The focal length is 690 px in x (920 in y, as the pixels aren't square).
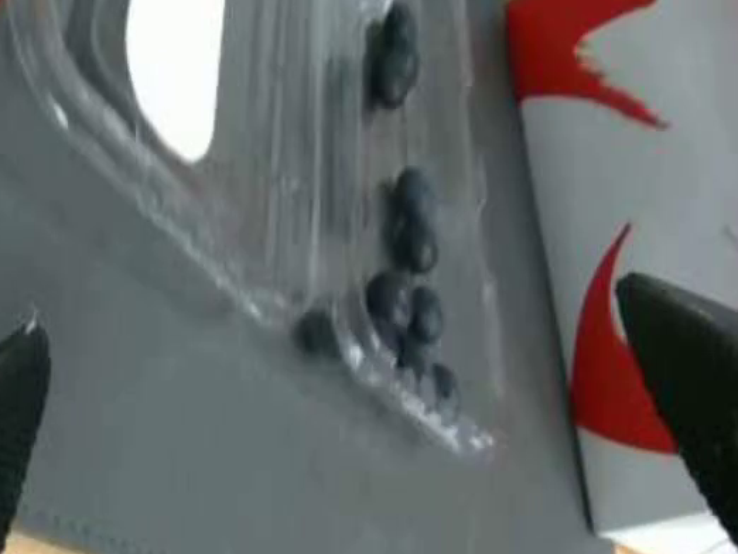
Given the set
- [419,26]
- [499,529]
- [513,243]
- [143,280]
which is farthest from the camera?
[513,243]

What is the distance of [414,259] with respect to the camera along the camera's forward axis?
293 millimetres

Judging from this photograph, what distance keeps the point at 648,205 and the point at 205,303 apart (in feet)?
1.05

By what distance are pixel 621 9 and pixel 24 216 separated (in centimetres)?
42.4

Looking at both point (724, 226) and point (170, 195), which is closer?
point (170, 195)

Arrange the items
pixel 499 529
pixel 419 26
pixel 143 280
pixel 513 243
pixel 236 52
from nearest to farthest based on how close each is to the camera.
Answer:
pixel 143 280, pixel 236 52, pixel 499 529, pixel 419 26, pixel 513 243

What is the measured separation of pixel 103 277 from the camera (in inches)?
6.33

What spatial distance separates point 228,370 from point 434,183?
6.81 inches

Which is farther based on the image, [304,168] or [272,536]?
[304,168]

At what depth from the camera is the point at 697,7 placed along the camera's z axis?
1.446 ft

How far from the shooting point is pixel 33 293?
14.3 cm

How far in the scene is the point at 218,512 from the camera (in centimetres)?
17.5

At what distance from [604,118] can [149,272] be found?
361 mm

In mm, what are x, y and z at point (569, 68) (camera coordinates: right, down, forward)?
(133, -106, 488)

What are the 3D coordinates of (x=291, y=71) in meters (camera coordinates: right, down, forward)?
(-0.030, -0.059, 0.259)

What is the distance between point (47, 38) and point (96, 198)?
0.107ft

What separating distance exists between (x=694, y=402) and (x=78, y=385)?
0.391 ft

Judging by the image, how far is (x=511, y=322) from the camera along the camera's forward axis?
0.39m

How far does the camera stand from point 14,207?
14.4 cm

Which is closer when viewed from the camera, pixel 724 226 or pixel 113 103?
pixel 113 103

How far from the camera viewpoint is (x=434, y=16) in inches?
15.34

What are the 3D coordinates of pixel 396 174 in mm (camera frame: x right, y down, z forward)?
(11, -35, 313)

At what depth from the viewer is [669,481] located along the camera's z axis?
1.312ft
